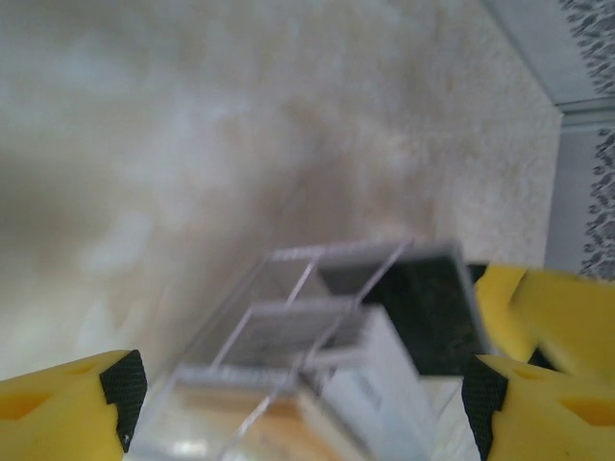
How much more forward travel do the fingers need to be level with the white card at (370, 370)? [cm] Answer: About 2.4 cm.
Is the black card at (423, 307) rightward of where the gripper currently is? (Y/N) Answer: Y
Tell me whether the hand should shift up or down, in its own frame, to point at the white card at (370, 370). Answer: You'd move down.
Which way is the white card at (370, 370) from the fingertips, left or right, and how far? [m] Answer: About 0.022 m to the right, I think.
